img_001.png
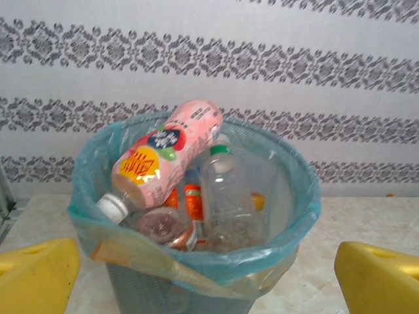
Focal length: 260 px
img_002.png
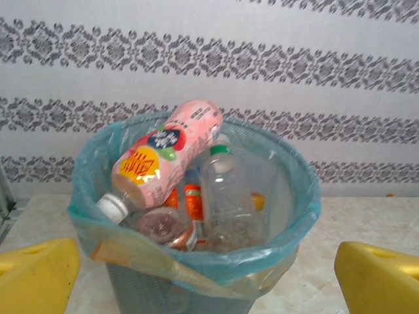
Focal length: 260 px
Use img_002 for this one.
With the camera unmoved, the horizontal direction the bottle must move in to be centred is right.
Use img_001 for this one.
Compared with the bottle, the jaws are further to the right in the image.
